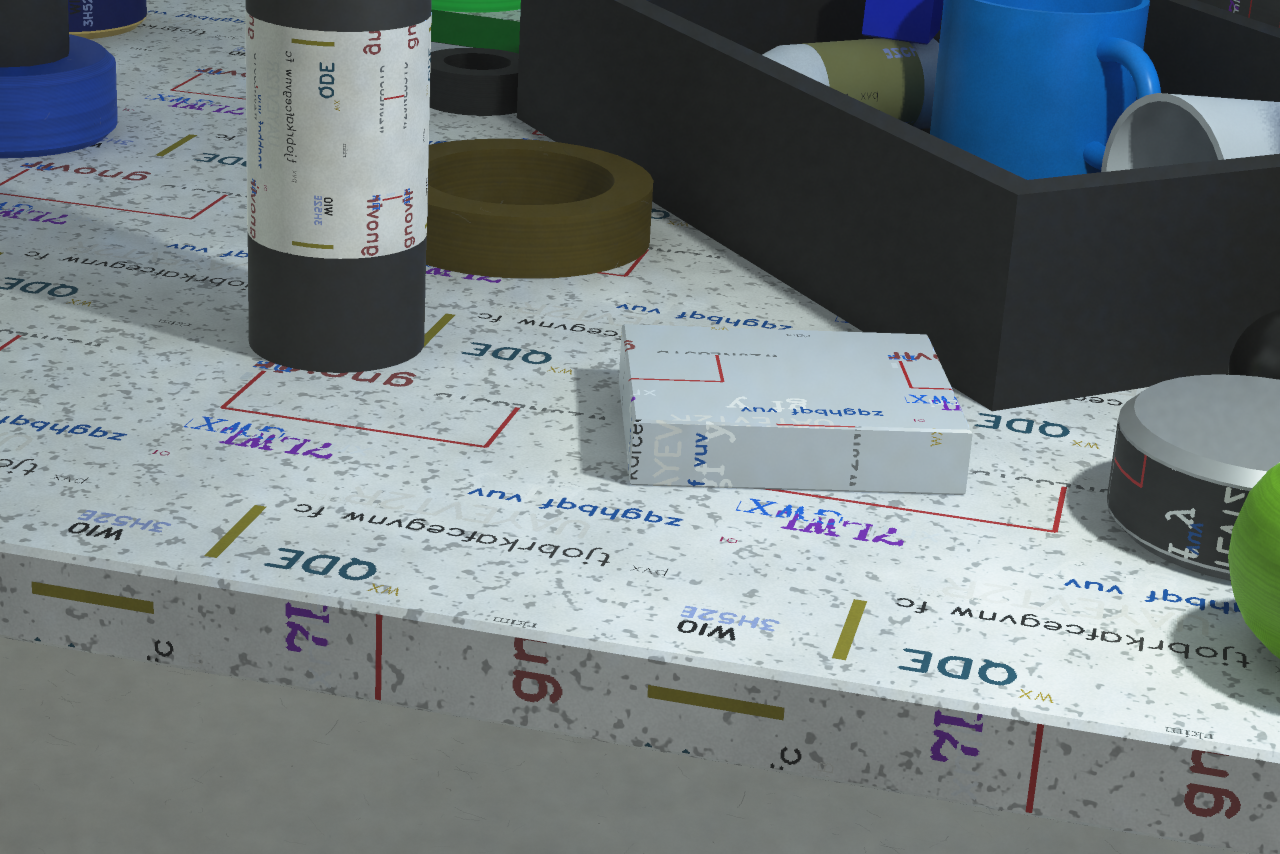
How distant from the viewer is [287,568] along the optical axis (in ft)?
2.15

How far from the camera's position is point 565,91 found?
3.443 feet

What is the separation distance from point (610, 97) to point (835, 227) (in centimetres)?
18.3

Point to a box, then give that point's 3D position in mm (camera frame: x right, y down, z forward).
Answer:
(790, 411), at (46, -5, 723)

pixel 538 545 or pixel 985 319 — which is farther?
pixel 985 319

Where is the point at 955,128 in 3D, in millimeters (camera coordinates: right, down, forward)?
(136, -129, 1024)

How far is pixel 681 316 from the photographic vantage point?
2.823 feet

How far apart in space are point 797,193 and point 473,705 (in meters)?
0.31

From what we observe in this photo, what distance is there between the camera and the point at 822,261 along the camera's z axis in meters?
0.88

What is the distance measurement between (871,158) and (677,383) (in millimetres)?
144

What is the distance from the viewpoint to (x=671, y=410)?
719mm

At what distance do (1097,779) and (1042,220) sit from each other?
0.23 meters

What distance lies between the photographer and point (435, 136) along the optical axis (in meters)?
1.06

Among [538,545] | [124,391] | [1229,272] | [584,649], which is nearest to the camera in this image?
[584,649]

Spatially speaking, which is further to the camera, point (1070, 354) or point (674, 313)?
point (674, 313)

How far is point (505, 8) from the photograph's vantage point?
130.1 cm

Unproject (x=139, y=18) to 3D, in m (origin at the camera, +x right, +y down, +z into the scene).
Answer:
(-0.255, -0.208, 1.212)

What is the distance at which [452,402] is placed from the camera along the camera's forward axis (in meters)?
0.77
